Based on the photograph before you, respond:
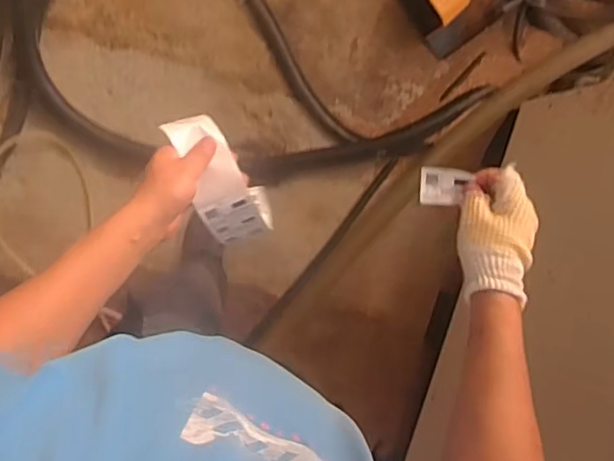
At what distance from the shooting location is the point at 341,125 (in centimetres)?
153.7

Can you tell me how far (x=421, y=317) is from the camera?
64.16 inches

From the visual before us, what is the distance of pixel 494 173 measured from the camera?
0.642m

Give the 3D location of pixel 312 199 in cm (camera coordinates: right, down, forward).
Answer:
(1.5, -8.3, 153.9)

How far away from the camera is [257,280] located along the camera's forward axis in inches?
59.27

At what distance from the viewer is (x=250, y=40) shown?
4.892ft

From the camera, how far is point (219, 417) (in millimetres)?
356

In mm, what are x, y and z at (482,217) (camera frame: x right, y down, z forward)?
(182, -13, 612)

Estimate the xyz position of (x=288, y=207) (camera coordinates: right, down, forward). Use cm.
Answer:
(-5.1, -6.0, 153.4)

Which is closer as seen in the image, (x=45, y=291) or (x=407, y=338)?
(x=45, y=291)

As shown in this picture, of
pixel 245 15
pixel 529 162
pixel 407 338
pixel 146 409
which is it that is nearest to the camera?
pixel 146 409

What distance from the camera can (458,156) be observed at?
1540mm

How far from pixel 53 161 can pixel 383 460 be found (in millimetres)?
1226

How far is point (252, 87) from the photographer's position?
1.507m

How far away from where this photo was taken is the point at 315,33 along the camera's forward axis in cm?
152.2

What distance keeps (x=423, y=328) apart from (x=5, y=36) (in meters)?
1.306

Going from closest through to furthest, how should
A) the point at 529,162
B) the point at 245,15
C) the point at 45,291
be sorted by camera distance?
the point at 45,291, the point at 529,162, the point at 245,15

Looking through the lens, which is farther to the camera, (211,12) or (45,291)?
(211,12)

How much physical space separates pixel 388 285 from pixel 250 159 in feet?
1.670

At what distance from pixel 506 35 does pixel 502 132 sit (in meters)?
0.256

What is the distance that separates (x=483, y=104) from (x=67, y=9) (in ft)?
3.589

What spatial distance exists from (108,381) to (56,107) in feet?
4.067

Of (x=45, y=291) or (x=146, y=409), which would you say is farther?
(x=45, y=291)
